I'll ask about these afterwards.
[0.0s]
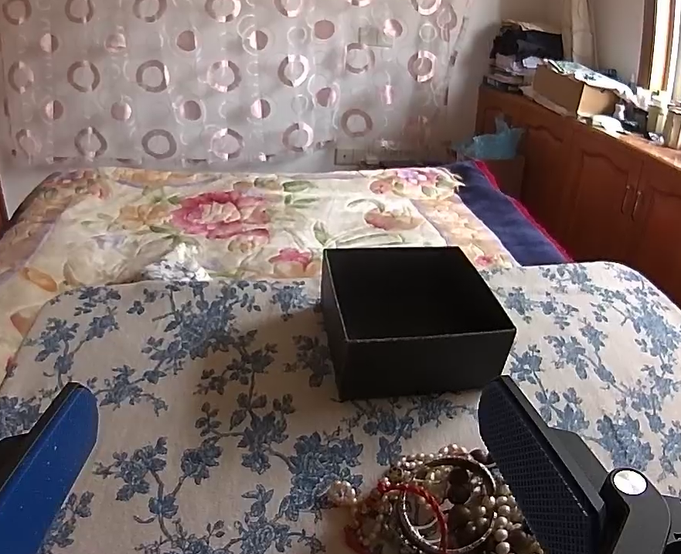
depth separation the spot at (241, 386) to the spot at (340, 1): 1.54 metres.
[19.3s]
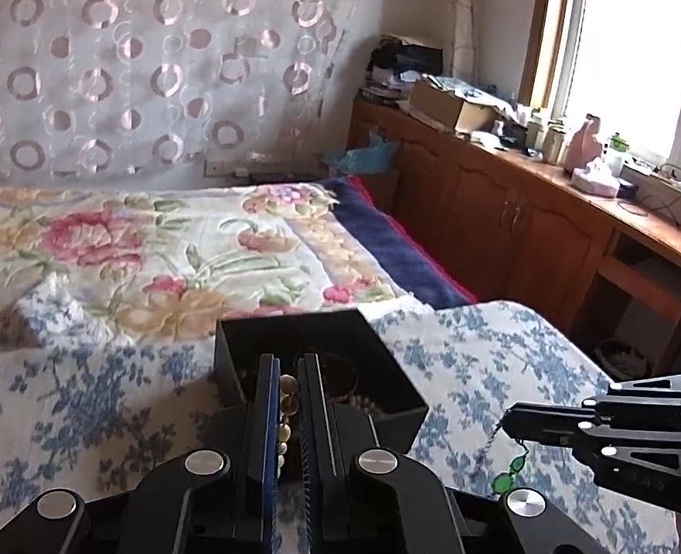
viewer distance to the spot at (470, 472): 0.35 metres.
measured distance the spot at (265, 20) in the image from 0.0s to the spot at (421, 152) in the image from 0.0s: 0.99 metres.
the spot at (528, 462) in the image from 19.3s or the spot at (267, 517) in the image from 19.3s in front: The spot at (267, 517) in the image from 19.3s.
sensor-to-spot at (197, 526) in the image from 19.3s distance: 0.07 metres.
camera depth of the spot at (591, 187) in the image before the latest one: 1.61 metres.
